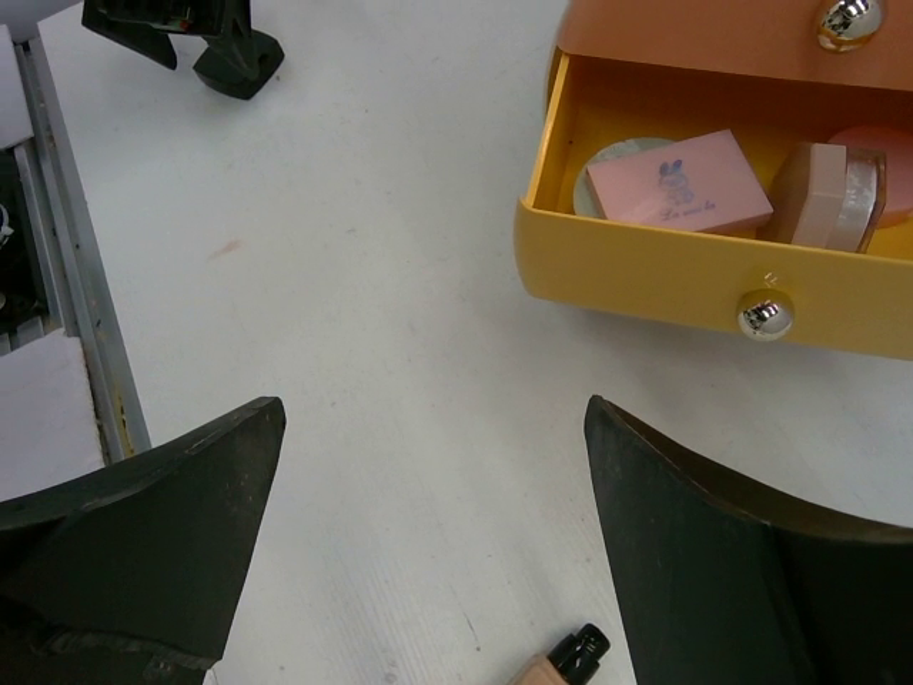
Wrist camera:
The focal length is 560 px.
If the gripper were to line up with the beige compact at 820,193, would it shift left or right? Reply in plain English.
Right for the beige compact at 820,193.
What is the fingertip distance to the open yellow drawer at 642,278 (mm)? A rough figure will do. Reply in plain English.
About 145 millimeters straight-line.
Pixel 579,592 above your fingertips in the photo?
No.
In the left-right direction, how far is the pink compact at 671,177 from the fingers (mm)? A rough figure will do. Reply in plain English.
Roughly 108 millimeters right for the pink compact at 671,177.
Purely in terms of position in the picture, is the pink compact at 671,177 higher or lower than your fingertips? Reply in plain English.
In the picture, the pink compact at 671,177 appears higher than the fingertips.
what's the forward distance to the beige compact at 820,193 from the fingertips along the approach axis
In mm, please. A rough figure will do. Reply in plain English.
Something like 114 millimeters.
